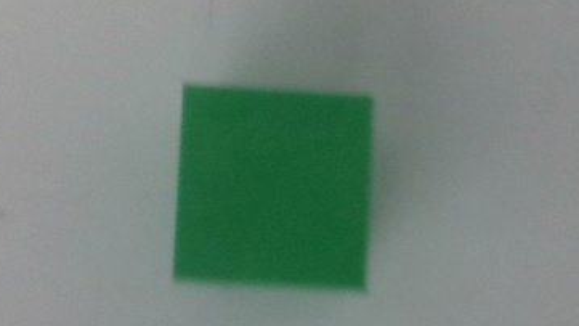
Between the cube at [276, 185] and the spot at [105, 256], which is nearer the lens? Return JSON.

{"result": "cube at [276, 185]"}

quick q: the spot at [66, 299] under 0.4 m from the cam? Return JSON.

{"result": true}

Checking: how far is the spot at [105, 256] from the cube at [276, 185]? Answer in metres. Return JSON.

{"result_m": 0.08}

From the camera, how far is the spot at [72, 275]? Answer in metres. Return JSON.

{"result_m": 0.23}

Let me know the depth of the spot at [226, 310]. Answer in metres. Return JSON.

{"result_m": 0.23}

Estimate how far the spot at [539, 110] lies from the spot at [66, 299] in the physical scene. Answer in metres. Return JSON.

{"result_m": 0.17}

Along the viewing direction, how far away is the spot at [336, 66]? Answer in metres. Return JSON.

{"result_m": 0.24}

What distance separates the spot at [539, 110] from the camera? Answer in metres. Return JSON.

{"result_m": 0.24}

